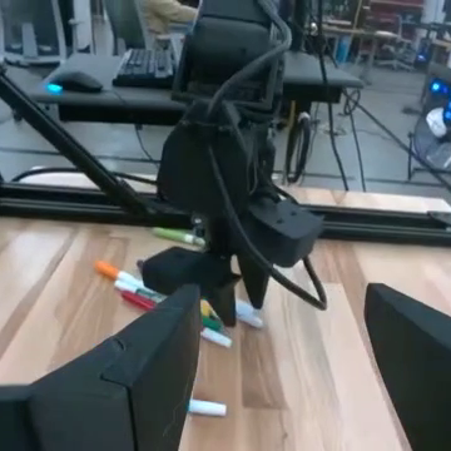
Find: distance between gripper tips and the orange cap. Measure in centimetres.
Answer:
41.3 centimetres
